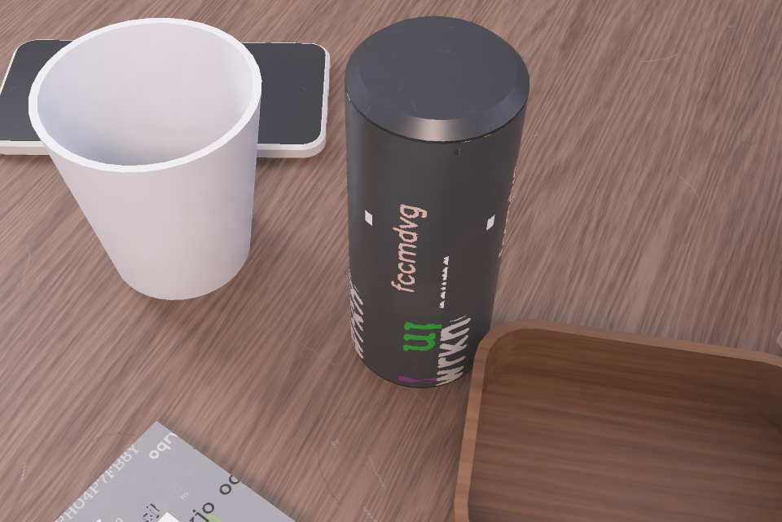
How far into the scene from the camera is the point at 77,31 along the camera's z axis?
1.626ft

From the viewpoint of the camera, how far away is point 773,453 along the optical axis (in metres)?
0.350

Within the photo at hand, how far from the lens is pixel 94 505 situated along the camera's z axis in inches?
12.81

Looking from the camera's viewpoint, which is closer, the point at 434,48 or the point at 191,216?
the point at 434,48

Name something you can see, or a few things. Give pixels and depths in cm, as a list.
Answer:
- can (428, 192): 28.1 cm

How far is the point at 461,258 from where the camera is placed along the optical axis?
30.7cm

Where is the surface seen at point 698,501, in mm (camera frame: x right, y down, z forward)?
(106, 82, 338)

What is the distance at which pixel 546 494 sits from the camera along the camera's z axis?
0.338 m

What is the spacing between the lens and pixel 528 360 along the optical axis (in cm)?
36.1

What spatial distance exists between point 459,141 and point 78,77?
169 millimetres

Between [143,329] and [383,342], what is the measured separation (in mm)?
100

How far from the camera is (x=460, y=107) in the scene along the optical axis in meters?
0.268

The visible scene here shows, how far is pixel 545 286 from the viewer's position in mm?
399

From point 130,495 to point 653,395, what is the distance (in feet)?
0.622

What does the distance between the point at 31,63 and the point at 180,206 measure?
7.02 inches

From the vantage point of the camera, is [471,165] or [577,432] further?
[577,432]

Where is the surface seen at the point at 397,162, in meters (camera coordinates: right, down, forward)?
(0.002, -0.027, 0.275)

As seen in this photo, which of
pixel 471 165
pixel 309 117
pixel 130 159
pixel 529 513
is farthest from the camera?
pixel 309 117
